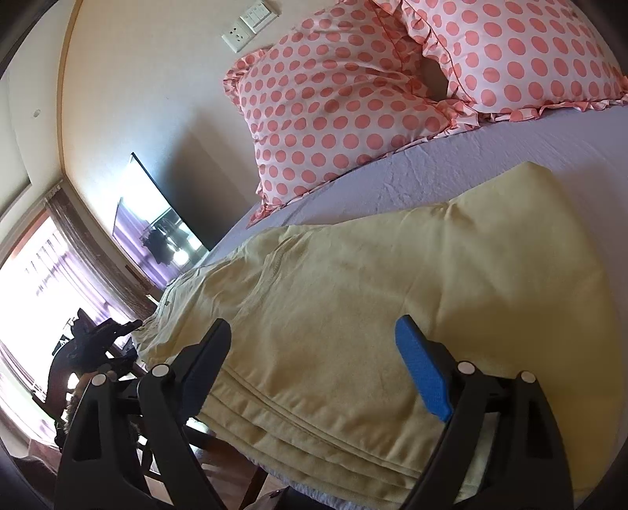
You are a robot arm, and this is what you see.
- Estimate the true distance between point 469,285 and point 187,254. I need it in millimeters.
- 1165 mm
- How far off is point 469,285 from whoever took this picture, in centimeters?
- 11.9 cm
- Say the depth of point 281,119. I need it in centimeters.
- 45.8 cm
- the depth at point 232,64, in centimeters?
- 50.8 cm
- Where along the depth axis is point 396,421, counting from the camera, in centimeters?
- 8.9 cm
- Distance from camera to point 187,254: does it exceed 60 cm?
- yes
